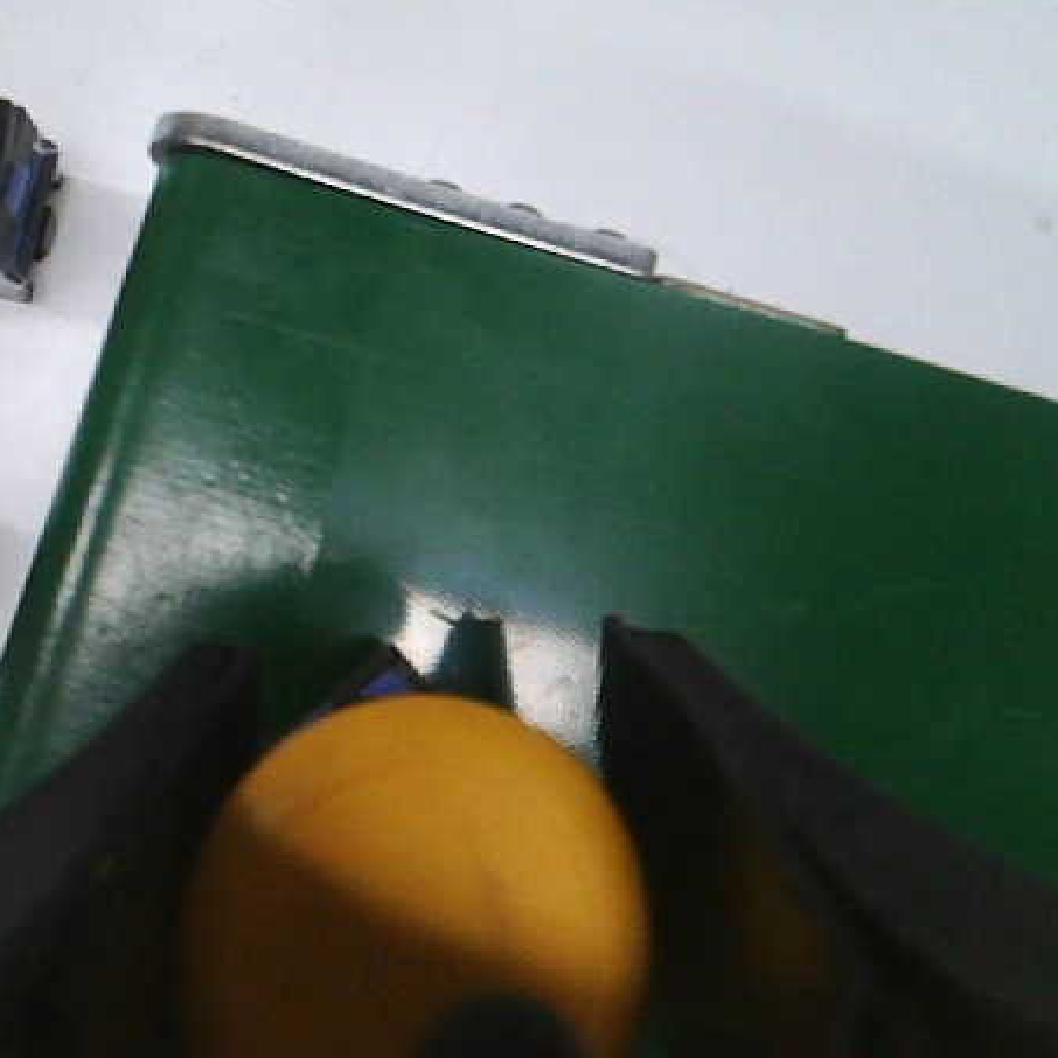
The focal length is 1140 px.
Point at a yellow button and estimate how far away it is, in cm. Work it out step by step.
Position in the image: (412, 886)
Edge pixels: (192, 875), (638, 875)
Size in pixels = 638 - 192 = 446 px
Actual size ≈ 3.8 cm
Depth = focal length · actual size / size in pixels = 1140 · 3.8 / 446 = 9.7 cm
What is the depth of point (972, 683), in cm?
17.5
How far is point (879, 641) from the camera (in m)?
0.174
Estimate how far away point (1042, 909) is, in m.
0.073
